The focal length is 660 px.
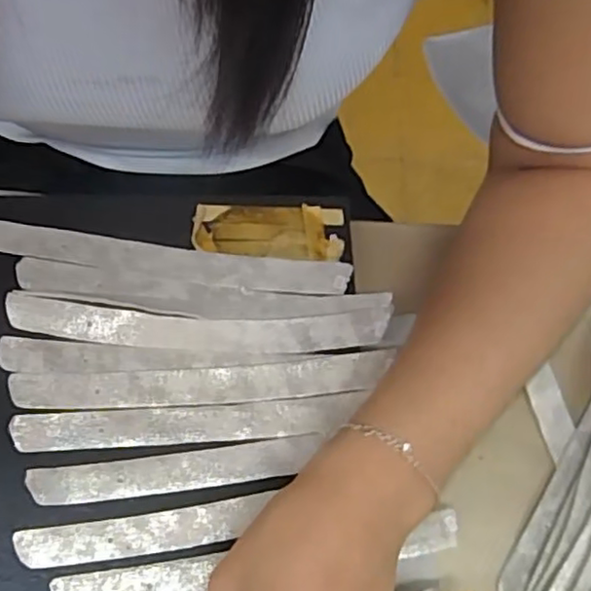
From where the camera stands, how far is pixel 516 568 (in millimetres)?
342

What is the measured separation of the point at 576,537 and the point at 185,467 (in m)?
0.198

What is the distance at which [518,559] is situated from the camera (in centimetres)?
34.4

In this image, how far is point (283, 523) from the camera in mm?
248

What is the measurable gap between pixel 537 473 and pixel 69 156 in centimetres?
32.0

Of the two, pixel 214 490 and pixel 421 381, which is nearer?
pixel 421 381

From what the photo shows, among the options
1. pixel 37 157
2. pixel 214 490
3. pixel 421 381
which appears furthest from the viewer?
pixel 37 157

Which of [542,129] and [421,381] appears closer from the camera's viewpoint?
[421,381]

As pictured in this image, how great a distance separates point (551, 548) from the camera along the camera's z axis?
1.116ft

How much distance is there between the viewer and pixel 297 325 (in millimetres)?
339

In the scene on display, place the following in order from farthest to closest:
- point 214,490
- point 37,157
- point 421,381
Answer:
point 37,157
point 214,490
point 421,381

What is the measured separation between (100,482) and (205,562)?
0.209ft

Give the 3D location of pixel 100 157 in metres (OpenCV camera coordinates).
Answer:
(-0.115, -0.080, 0.386)

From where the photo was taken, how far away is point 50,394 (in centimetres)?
31.5

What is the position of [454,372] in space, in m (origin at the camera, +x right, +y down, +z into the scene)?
(0.065, 0.033, 0.285)

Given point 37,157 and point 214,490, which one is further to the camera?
point 37,157

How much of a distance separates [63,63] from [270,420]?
0.606 ft

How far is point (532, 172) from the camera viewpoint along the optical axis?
341mm

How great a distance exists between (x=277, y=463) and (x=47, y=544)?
0.118 metres

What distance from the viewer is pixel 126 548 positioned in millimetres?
291

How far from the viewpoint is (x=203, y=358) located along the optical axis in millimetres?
335

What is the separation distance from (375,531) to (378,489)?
0.016 metres

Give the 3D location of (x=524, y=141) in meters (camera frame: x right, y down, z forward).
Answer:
(0.103, -0.068, 0.333)
